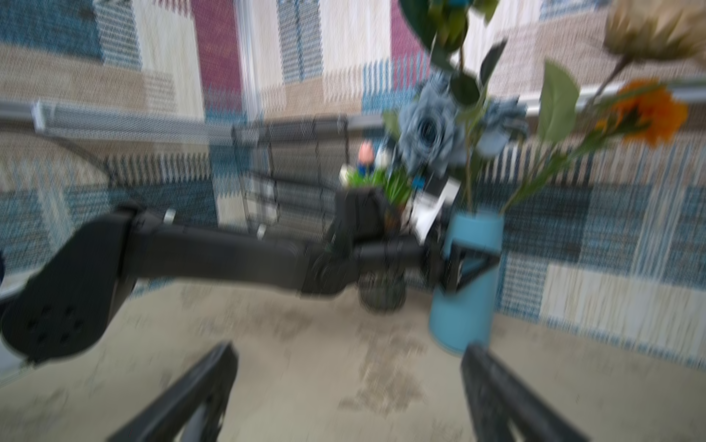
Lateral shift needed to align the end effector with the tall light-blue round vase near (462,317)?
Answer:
right by 177 mm
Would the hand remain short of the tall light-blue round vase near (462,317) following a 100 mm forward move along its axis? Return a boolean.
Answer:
true
